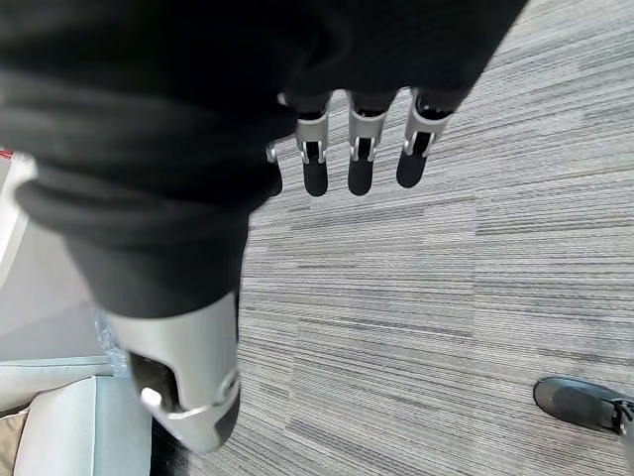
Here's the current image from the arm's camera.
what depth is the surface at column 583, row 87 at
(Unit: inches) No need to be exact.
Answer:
21 in
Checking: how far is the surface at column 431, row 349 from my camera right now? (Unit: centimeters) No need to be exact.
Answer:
61 cm
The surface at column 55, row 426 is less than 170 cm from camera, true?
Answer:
yes
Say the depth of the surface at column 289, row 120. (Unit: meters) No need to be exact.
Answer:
0.06 m
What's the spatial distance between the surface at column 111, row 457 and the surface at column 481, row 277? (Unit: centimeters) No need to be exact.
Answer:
100 cm
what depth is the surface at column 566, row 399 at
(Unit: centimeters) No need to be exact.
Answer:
47 cm
